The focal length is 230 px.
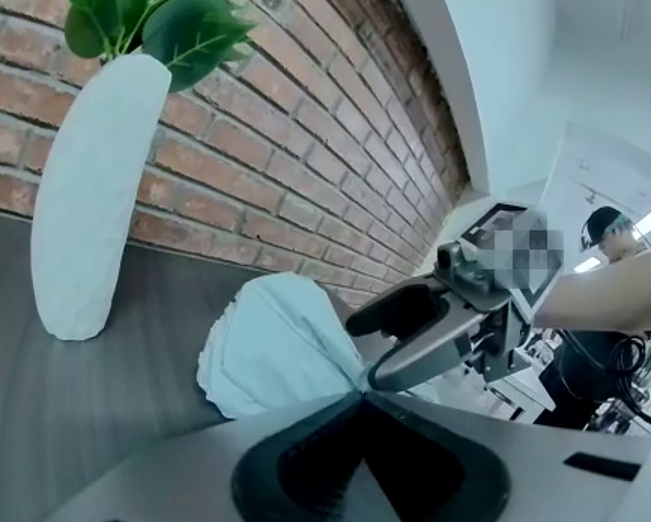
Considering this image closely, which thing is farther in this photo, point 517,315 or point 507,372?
point 507,372

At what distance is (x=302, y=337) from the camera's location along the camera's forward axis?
0.547ft

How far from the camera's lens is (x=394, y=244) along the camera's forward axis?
81.6cm

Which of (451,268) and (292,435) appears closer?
(292,435)

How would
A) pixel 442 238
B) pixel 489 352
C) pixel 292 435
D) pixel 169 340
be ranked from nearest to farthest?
pixel 292 435
pixel 489 352
pixel 169 340
pixel 442 238

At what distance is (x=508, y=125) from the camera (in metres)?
0.72

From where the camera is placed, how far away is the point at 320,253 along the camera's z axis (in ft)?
1.96

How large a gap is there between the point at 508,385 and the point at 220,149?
1.08 m

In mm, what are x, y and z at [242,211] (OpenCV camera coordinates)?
(-155, -93, 423)

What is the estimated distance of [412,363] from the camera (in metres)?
0.14

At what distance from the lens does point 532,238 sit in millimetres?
127

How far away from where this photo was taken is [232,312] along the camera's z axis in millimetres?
158

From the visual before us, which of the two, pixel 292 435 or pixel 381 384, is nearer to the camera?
pixel 292 435

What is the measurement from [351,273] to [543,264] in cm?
59.9

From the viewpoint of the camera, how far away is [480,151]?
2.229 feet

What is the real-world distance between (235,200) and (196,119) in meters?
0.15

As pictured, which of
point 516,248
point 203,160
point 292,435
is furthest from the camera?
point 203,160

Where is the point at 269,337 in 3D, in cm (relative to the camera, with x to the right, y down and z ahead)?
(-4.1, 5.4, 15.8)

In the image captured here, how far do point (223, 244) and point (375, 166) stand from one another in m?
0.42

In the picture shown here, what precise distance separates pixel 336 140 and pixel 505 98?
0.74 metres

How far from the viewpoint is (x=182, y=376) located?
0.17 metres

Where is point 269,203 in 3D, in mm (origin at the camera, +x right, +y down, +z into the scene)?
(-111, -113, 450)

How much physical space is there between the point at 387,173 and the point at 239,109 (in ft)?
1.39
